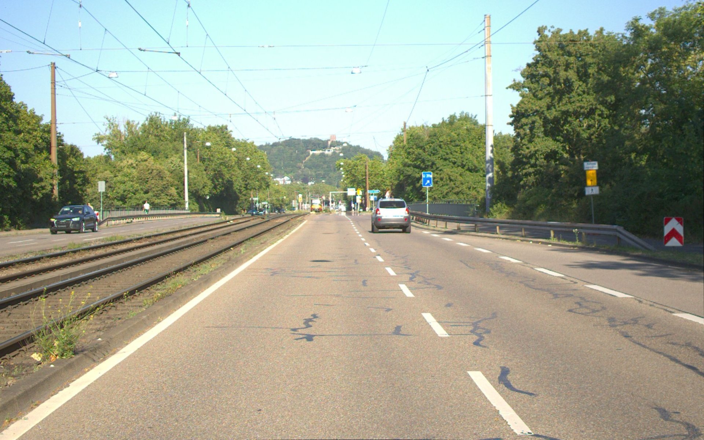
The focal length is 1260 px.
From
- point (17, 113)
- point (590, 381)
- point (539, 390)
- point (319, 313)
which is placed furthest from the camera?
point (17, 113)

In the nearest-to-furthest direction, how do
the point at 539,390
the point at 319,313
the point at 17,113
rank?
the point at 539,390 → the point at 319,313 → the point at 17,113

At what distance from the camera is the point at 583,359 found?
40.3 feet

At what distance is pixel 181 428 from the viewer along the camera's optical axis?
27.6 ft

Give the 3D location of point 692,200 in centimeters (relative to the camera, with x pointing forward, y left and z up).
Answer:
(4414, -1204, 53)

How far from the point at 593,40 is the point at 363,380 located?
57.7m

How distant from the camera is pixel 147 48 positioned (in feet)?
117

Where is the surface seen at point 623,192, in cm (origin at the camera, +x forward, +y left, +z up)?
(4980, -1087, 91)

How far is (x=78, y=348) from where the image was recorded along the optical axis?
35.8 feet

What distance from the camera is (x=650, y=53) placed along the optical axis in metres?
50.8

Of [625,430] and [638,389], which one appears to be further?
[638,389]

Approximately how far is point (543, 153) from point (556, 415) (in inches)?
2276

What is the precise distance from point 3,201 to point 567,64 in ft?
113

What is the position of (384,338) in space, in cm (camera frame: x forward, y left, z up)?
(1400, -39, -136)

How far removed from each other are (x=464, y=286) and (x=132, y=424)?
1436cm

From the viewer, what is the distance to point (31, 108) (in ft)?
262

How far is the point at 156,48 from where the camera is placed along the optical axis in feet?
117

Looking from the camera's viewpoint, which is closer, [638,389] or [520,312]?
[638,389]

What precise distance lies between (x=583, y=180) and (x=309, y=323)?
43.5m

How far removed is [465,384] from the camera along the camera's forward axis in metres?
10.5

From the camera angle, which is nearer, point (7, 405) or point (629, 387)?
point (7, 405)

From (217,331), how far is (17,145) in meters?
63.4

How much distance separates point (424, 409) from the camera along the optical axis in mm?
9248
